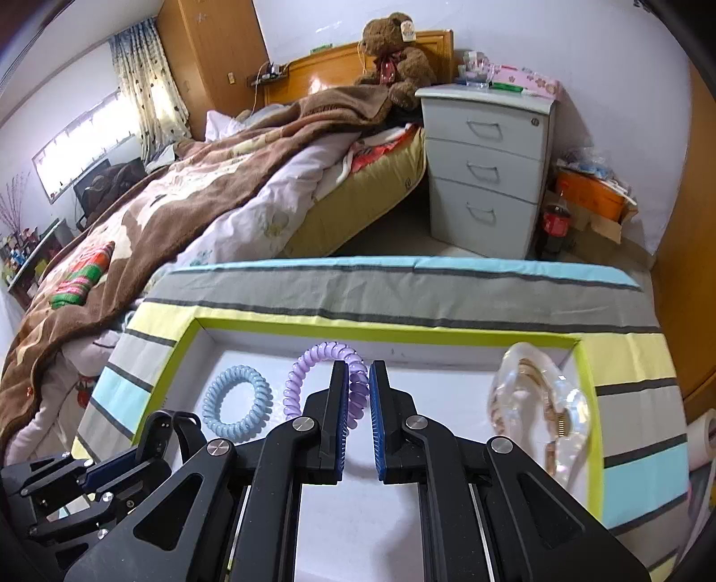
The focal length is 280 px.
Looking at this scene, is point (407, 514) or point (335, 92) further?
point (335, 92)

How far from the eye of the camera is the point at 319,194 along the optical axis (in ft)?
2.089

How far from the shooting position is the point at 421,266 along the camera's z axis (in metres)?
0.230

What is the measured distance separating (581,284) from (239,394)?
29.4 cm

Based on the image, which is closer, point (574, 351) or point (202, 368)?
point (574, 351)

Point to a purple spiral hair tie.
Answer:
(309, 376)

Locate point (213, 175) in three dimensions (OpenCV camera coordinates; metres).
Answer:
(-0.499, -0.439, 0.802)

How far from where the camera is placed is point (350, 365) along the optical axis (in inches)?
5.09

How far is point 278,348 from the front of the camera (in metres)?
0.190

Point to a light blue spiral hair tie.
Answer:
(237, 401)

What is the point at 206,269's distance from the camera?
298 mm

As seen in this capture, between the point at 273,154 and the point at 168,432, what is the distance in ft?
2.583

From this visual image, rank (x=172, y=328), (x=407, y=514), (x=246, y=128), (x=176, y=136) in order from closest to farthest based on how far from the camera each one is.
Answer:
(x=407, y=514), (x=172, y=328), (x=246, y=128), (x=176, y=136)

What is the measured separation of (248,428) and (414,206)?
1082mm

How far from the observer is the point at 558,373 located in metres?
0.111

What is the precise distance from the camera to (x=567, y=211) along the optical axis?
2.251 ft

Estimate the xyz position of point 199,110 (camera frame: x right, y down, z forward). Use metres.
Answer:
(-1.220, -1.484, 1.510)

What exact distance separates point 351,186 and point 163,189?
0.830 metres

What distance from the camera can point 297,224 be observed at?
22.45 inches
